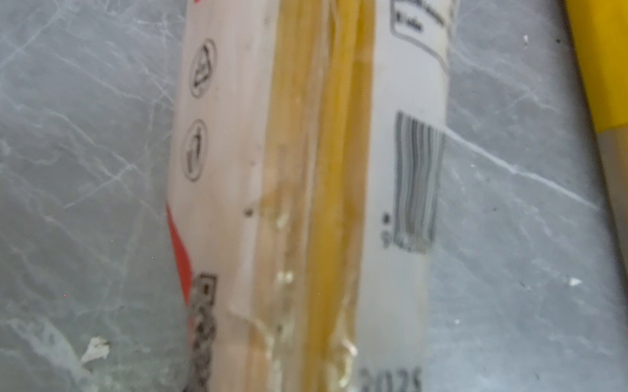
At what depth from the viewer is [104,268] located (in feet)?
0.341

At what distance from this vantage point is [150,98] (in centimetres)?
10.8

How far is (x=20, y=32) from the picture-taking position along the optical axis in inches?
4.19

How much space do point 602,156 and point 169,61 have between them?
0.130 meters

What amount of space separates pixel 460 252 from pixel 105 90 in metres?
0.115

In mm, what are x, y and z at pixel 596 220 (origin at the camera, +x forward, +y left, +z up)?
(115, -83, -6)

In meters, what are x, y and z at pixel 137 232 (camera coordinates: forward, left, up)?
(0.105, 0.051, -0.010)

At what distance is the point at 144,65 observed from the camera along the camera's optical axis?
0.357 ft

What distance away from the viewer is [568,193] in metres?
0.115

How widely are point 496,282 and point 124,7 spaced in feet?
0.447

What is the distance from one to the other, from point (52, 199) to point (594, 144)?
0.162m

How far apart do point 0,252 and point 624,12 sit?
180 mm

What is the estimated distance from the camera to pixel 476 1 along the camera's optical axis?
0.386 feet

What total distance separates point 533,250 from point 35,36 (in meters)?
0.161

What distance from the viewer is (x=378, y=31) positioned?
68mm

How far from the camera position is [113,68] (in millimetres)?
108

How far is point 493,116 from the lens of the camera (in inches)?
4.54

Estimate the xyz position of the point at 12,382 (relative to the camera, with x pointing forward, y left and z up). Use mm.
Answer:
(100, 82, -47)
